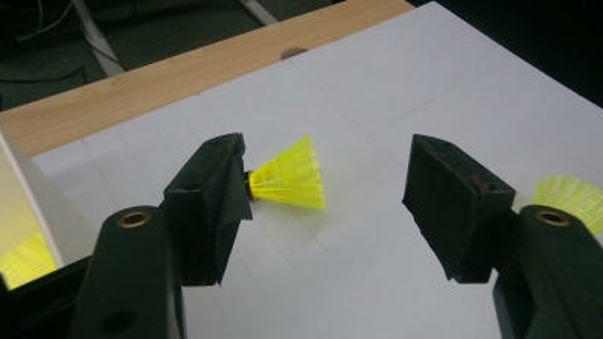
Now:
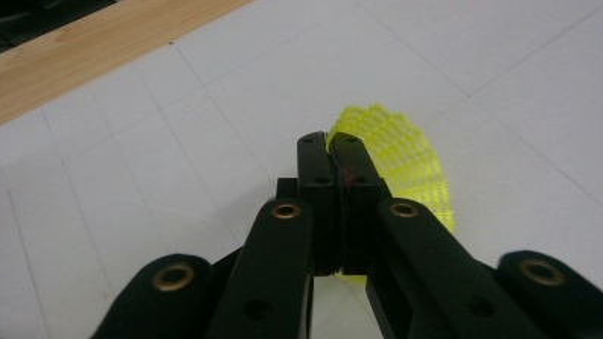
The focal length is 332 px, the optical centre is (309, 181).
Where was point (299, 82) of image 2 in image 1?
[277, 122]
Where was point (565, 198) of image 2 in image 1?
hidden
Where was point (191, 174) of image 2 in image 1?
hidden
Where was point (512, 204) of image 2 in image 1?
[387, 188]
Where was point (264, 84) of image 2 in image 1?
[257, 122]
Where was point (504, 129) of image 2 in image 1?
[386, 153]
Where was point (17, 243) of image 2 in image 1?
[111, 202]
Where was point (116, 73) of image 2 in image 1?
[163, 109]
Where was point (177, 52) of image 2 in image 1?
[202, 100]
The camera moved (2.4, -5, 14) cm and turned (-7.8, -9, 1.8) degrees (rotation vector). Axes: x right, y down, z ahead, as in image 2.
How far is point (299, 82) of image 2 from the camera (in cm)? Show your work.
In image 1: (277, 122)
Lens distortion: small
Without the rotation = (277, 122) rotated by (7.8, 9, -1.8) degrees = (327, 74)
Shift in x = 327 - 299 = 28 px
Pixels from centre = 327 - 309 = 18 px
Depth = (focal length × move right - pixels from centre × move ahead) / shift = (332 × 2.4 - 18 × 14) / 28 = (796.8 - 252) / 28 = 544.8 / 28 = 19.5 cm
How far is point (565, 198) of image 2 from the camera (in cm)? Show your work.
In image 1: hidden, so can't triangulate
Estimated depth ≈ 15.9 cm
